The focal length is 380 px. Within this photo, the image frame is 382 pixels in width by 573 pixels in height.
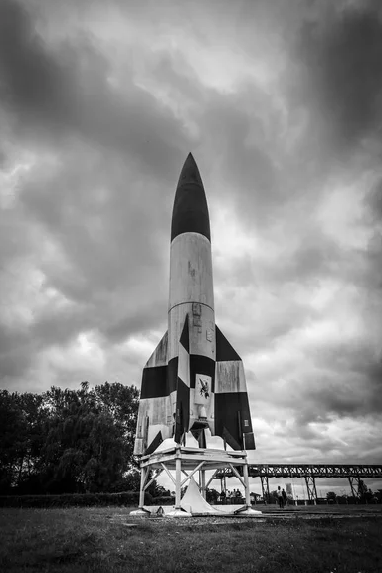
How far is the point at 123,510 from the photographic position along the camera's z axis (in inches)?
764

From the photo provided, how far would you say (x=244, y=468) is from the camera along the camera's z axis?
1583cm

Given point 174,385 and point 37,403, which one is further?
point 37,403

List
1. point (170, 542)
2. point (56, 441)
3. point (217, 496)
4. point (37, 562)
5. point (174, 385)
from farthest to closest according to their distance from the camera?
1. point (217, 496)
2. point (56, 441)
3. point (174, 385)
4. point (170, 542)
5. point (37, 562)

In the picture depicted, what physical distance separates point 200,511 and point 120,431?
2803cm

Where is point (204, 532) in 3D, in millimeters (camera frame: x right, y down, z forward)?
(315, 5786, 8891)

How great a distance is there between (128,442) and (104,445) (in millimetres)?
7926

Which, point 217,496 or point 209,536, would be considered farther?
point 217,496

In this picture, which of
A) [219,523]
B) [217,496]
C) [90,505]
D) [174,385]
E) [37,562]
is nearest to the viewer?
[37,562]

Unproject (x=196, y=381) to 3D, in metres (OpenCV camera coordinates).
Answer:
(0.22, 3.87, 15.46)

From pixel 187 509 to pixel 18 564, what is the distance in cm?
942

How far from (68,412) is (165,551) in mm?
33231

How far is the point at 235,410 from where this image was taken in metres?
16.3

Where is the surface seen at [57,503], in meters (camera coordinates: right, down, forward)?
(-8.63, 14.03, 24.43)

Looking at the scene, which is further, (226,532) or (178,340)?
(178,340)

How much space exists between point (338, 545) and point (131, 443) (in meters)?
37.7

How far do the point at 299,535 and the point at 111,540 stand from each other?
4.09m

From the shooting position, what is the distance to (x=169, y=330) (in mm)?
17253

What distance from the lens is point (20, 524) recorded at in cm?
909

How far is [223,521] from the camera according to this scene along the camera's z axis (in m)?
10.8

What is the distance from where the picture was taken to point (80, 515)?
39.7ft

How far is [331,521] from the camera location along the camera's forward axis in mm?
10438

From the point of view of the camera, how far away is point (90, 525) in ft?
30.5
